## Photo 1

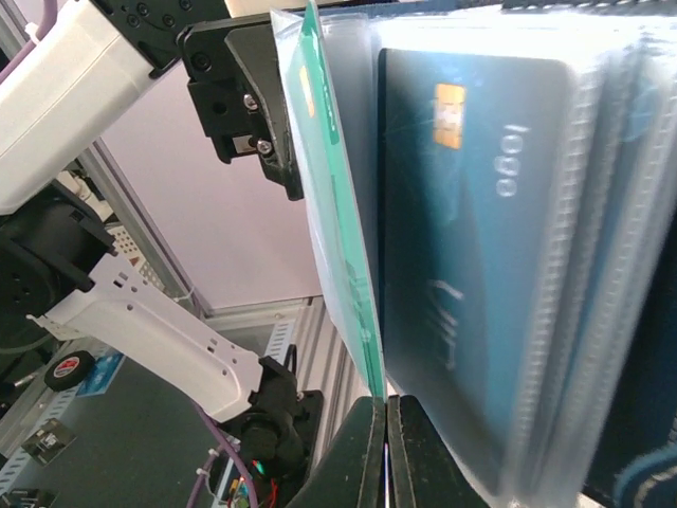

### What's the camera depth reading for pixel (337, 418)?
~24.0 inches.

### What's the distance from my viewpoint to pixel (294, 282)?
~32.1 inches.

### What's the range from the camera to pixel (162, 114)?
~25.9 inches.

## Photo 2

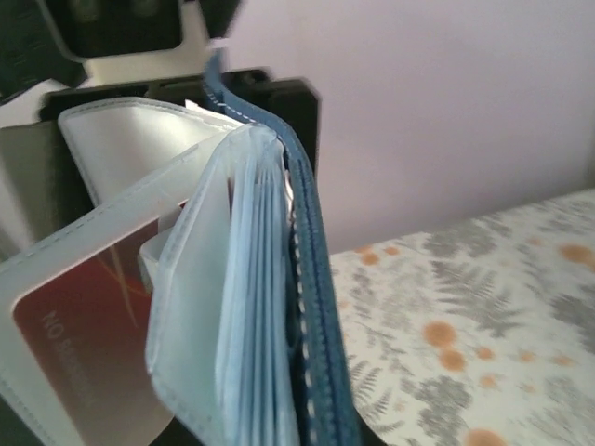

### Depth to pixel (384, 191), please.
~27.1 inches.

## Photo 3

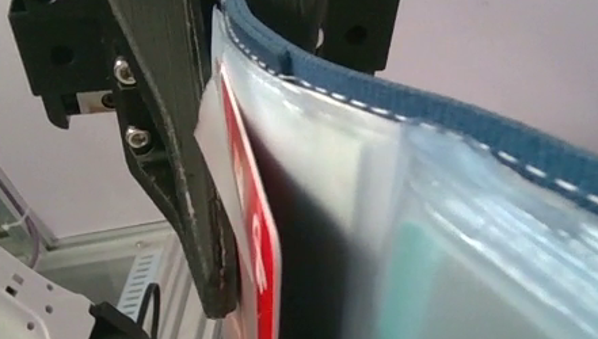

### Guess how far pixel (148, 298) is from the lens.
~24.2 inches.

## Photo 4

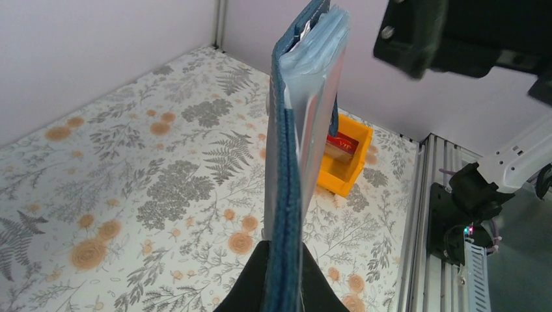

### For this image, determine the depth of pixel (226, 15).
~34.1 inches.

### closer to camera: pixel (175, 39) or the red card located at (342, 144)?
The red card located at (342, 144).

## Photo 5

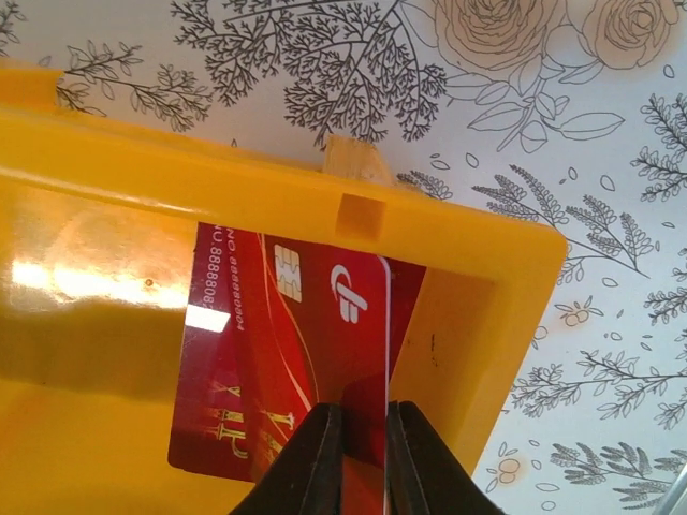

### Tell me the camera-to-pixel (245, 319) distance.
~4.6 inches.

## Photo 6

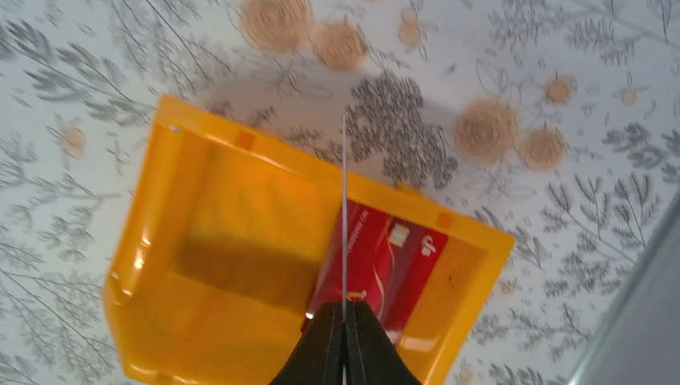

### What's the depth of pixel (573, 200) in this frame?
~9.2 inches.

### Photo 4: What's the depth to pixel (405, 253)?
~20.7 inches.

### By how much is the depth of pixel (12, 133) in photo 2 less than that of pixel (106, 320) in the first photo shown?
10.8 inches.

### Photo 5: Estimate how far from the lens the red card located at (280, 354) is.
~4.3 inches.

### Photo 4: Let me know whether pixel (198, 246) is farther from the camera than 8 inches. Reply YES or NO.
YES.

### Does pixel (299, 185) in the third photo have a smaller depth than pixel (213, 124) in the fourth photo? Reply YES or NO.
YES.

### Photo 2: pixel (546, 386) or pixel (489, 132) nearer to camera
Pixel (546, 386).

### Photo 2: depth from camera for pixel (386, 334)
~21.8 inches.

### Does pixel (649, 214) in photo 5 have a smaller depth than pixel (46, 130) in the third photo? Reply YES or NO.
YES.

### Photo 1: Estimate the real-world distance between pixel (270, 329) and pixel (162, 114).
~14.7 inches.

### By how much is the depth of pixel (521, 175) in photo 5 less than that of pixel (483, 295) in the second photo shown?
16.7 inches.

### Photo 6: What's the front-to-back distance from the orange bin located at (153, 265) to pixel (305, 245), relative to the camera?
~1.4 inches.

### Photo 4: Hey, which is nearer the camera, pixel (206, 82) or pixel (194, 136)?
Pixel (194, 136).

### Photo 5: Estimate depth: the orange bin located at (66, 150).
~2.7 inches.

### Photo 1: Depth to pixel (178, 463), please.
~24.6 inches.

